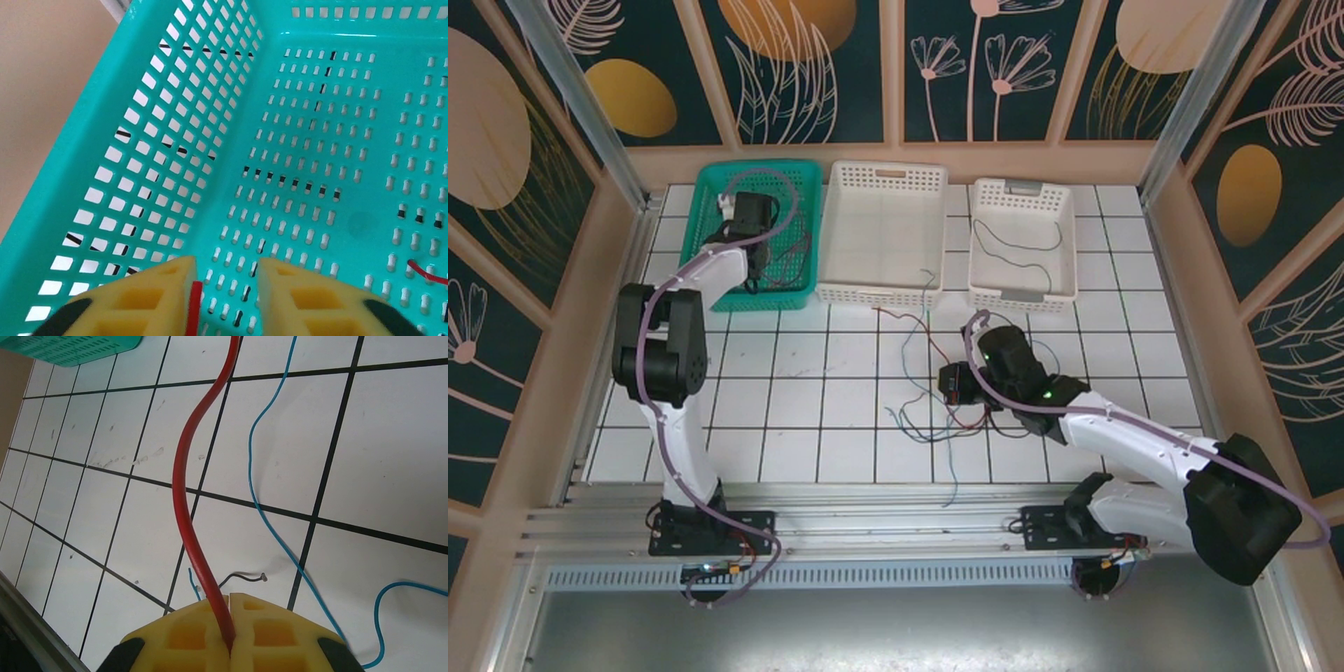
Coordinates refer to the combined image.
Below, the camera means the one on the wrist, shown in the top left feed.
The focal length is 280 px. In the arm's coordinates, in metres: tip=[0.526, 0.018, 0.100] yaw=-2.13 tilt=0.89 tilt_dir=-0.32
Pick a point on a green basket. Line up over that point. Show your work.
Green basket: pixel (141, 140)
Where the gripper would land: (265, 277)
Offset right in the image ≈ -0.050 m
Offset up in the image ≈ 0.064 m
Image right, in the arm's axes = (cos(yaw), sin(yaw)) = (cos(-2.13), sin(-2.13)) = (-0.531, -0.848)
Image up, in the arm's axes = (-sin(yaw), cos(yaw)) = (0.848, -0.531)
Move = offset right × image right + offset up × image up = -0.050 × (-0.531, -0.848) + 0.064 × (0.848, -0.531) = (0.081, 0.008) m
Goal = tip + move = (0.526, 0.018) + (0.081, 0.008) = (0.607, 0.026) m
Distance to move = √(0.081² + 0.008²) = 0.081 m
Lined up already (within 0.02 m)? 0.081 ≥ 0.02, so no
